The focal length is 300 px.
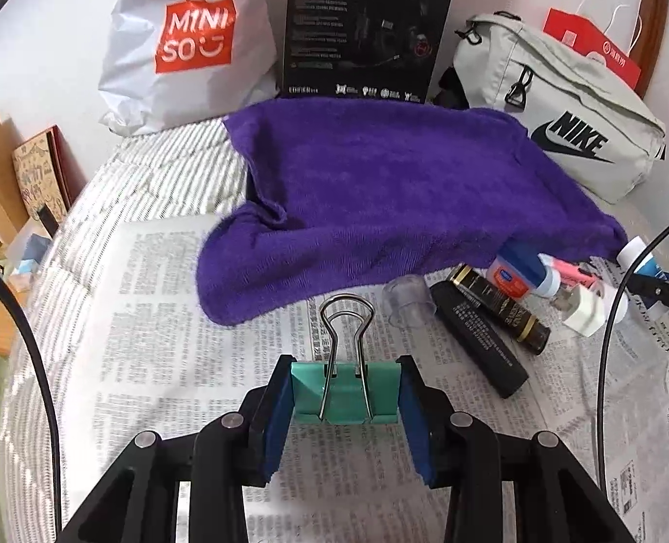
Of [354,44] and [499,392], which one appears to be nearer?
[499,392]

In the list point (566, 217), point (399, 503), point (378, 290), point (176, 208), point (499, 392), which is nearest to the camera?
point (399, 503)

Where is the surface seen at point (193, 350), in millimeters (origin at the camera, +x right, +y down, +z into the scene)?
(-76, 41, 143)

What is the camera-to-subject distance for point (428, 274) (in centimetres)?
18.8

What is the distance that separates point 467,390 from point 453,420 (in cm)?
8.3

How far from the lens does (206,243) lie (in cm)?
14.5

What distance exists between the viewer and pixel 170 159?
0.860 ft

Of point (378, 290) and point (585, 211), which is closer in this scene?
point (378, 290)

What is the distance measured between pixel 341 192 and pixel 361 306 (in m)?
0.11

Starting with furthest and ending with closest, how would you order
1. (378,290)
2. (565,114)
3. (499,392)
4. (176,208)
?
(565,114)
(176,208)
(378,290)
(499,392)

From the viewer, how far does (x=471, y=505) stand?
0.04 metres

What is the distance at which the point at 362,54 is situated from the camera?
0.32 meters

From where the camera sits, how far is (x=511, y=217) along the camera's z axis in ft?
0.76

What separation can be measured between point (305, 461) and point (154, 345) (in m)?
0.10

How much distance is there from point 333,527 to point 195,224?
0.670ft

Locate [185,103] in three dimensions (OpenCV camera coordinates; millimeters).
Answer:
(-176, -199, 279)

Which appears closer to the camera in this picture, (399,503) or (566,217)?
(399,503)

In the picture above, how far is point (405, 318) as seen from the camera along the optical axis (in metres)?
0.17

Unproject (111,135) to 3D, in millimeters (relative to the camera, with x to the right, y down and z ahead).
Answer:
(-312, -193, 298)

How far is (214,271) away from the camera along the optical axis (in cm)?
14.2

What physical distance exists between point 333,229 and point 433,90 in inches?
17.80

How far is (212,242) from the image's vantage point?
144 millimetres

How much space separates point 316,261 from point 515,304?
12.9 centimetres
